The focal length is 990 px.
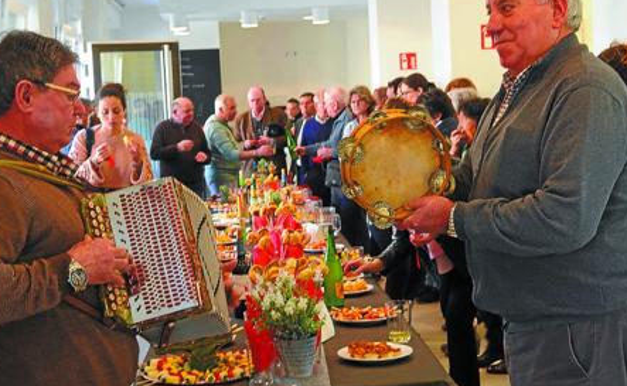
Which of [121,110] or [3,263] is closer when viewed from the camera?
[3,263]

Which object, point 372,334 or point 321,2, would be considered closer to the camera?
point 372,334

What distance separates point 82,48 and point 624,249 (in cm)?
1285

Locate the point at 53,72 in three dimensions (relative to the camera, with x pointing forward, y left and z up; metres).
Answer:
(2.00, 0.53, 0.24)

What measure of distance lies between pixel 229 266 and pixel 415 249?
5.77ft

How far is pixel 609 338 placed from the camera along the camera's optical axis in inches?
89.7

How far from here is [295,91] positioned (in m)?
22.2

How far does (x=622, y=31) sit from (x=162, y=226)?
9.47 ft

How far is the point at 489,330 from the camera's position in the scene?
5.67 meters

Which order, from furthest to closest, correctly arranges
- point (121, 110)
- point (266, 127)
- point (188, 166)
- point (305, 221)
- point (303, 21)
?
1. point (303, 21)
2. point (266, 127)
3. point (188, 166)
4. point (121, 110)
5. point (305, 221)

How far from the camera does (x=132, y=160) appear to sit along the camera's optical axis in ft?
16.2

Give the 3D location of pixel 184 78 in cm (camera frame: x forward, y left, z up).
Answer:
(1900, 248, 221)

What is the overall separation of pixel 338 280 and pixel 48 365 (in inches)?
72.0

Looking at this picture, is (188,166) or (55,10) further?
(55,10)

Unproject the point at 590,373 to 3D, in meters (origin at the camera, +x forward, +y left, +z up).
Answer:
(2.29, -0.64, -0.42)

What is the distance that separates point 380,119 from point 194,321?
77 centimetres

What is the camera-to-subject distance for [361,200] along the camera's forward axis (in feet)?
8.07

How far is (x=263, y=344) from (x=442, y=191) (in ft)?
2.09

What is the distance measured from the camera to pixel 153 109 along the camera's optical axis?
45.0ft

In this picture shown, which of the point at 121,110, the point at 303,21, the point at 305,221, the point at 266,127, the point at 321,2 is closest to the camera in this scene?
the point at 305,221

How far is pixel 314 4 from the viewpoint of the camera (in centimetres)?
1719

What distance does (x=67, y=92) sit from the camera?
6.60 ft

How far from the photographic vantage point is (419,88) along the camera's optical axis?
7022 millimetres
